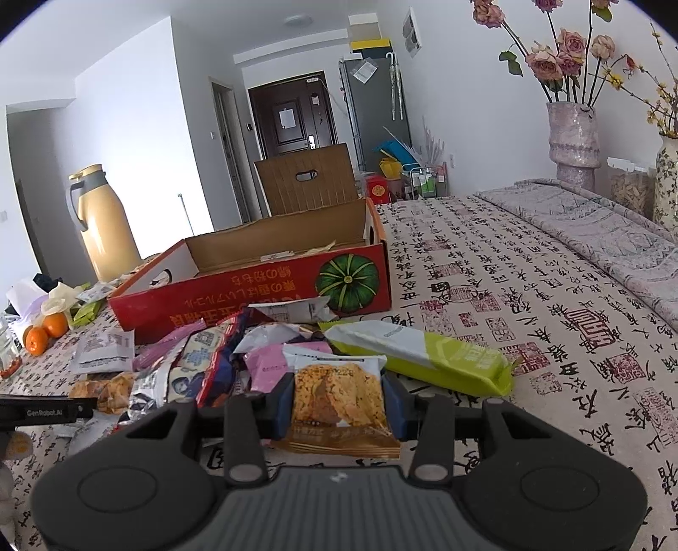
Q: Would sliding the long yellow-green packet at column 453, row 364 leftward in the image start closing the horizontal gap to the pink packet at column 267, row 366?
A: yes
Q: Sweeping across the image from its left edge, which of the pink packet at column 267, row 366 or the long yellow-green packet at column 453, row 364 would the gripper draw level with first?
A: the pink packet
